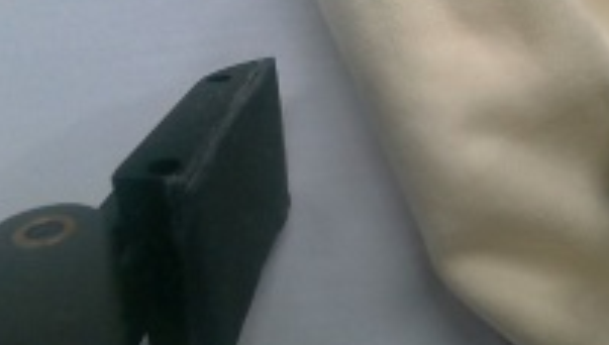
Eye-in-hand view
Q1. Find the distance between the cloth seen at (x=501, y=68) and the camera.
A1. 8.9 cm.

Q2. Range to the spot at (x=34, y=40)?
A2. 11.3 cm.

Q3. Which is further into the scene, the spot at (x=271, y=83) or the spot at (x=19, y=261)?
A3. The spot at (x=271, y=83).

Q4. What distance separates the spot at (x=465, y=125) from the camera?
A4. 8.8 cm.

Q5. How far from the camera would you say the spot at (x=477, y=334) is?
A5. 10.3 cm.

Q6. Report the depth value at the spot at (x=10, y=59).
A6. 11.1 cm.

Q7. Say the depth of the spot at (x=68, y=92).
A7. 11.0 cm.

